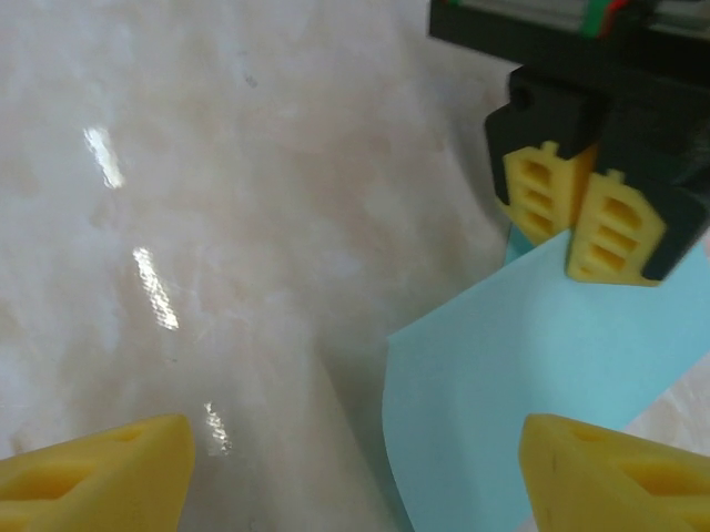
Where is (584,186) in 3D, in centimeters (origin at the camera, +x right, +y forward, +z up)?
(6.1, 11.6, 2.2)

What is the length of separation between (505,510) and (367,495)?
5.1 cm

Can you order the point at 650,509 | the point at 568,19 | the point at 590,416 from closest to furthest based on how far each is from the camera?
the point at 650,509, the point at 568,19, the point at 590,416

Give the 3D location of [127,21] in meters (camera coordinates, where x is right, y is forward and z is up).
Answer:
(-0.069, 0.130, 0.075)

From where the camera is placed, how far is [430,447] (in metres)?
0.137

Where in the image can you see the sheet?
(533, 378)

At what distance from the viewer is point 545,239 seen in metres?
0.148

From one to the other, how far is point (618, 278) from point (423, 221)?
0.065 meters

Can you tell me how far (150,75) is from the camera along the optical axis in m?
0.130

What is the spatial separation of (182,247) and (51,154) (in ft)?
0.135

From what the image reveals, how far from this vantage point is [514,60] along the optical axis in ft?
0.334

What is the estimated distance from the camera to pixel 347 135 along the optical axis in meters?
0.154

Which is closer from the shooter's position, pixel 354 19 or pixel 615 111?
pixel 615 111

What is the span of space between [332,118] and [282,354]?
3.25 inches

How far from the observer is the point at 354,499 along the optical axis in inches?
5.16

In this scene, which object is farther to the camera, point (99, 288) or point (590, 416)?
point (590, 416)

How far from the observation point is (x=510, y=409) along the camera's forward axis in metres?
0.147

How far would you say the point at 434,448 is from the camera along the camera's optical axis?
0.137 meters
